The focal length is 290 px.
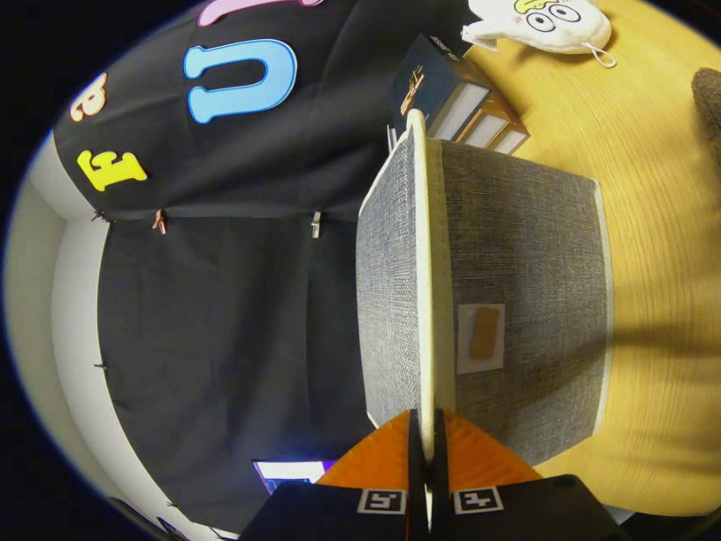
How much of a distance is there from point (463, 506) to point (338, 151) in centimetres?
97.3

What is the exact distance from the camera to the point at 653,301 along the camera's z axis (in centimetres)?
14.1

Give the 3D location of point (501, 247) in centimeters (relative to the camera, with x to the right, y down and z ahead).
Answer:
(7.9, -1.6, 15.1)

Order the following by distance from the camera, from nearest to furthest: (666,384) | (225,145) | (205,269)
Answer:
(666,384) < (225,145) < (205,269)

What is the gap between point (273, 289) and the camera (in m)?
1.114

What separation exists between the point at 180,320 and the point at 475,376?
1240 mm

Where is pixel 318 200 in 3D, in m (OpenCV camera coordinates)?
(-0.179, -0.319, 1.132)

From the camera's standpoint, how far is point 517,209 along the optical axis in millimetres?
157

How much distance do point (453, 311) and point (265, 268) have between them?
3.566 feet

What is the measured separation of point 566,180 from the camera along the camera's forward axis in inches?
6.84

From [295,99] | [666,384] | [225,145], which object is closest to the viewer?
[666,384]

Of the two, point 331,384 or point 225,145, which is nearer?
point 225,145

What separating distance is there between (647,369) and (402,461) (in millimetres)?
228

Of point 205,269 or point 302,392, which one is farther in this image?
point 205,269

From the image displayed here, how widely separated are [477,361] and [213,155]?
3.316ft

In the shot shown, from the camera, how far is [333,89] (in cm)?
61.0

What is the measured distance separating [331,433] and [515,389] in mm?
1055

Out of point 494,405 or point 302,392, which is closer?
point 494,405

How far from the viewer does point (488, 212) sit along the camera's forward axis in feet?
0.495

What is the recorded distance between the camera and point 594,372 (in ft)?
0.539

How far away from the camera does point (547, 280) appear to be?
0.517 ft

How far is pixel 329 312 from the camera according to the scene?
3.598ft

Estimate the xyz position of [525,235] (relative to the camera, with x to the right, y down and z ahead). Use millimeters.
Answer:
(99, -27, 156)
